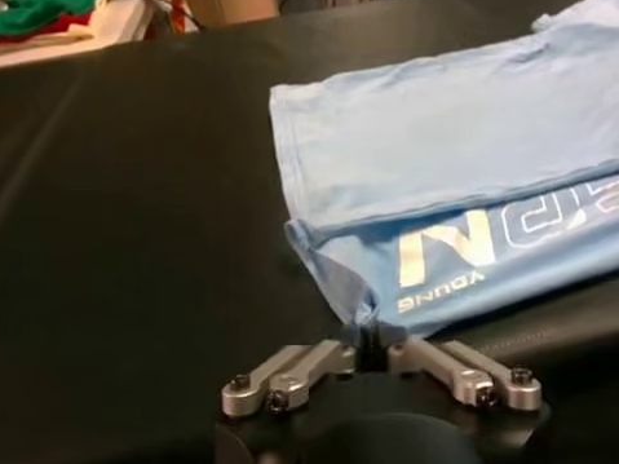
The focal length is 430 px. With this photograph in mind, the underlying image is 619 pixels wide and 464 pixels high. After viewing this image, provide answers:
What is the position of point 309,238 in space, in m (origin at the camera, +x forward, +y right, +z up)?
(0.281, 0.001, -0.004)

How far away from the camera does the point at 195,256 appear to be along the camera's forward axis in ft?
1.01

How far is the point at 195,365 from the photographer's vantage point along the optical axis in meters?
0.25

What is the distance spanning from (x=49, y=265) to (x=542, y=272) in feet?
1.12

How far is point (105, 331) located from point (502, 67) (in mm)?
413

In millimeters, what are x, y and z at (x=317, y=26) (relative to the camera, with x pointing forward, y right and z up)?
(582, 12, 282)

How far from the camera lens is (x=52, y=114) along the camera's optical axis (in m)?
0.50

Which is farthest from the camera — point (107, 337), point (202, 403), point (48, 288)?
point (48, 288)

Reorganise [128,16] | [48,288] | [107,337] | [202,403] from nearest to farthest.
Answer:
1. [202,403]
2. [107,337]
3. [48,288]
4. [128,16]

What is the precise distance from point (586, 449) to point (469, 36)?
458 mm

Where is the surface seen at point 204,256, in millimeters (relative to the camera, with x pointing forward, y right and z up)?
(307, -73, -17)

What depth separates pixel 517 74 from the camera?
395 millimetres

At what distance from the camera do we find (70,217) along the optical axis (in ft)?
1.19

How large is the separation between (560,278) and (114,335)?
27.5cm

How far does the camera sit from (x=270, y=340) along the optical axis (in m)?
0.25

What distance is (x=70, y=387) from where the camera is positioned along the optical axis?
253 mm

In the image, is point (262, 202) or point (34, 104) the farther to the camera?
point (34, 104)

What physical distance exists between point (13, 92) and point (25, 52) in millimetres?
145

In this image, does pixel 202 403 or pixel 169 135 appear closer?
pixel 202 403

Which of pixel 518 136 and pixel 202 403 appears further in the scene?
pixel 518 136

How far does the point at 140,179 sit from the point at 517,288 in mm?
318

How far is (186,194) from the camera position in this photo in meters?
0.36

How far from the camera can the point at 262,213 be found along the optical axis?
32.9 cm
